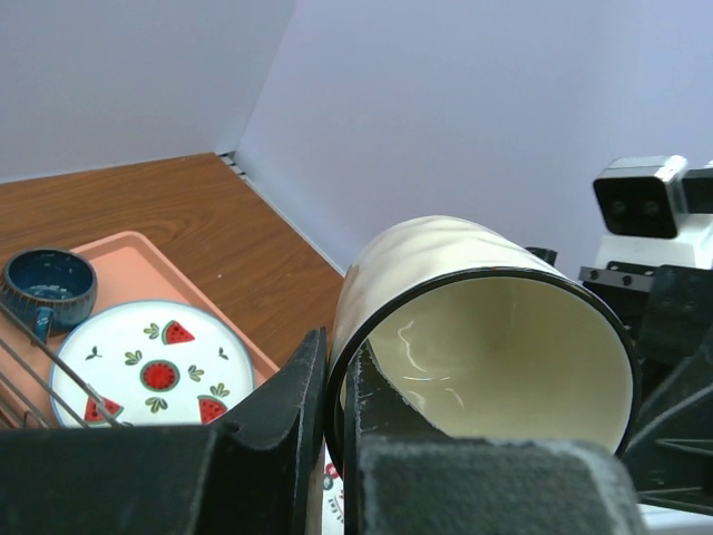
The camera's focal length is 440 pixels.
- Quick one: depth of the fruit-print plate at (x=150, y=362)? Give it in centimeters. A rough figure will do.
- 49 centimeters
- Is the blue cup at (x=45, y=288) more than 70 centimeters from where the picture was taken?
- No
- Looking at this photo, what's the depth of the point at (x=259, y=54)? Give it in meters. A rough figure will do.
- 0.77 meters
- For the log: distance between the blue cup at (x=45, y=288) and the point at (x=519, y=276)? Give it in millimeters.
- 515 millimeters
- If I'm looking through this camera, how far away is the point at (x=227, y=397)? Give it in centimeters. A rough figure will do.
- 50 centimeters
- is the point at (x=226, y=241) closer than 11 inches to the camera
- No
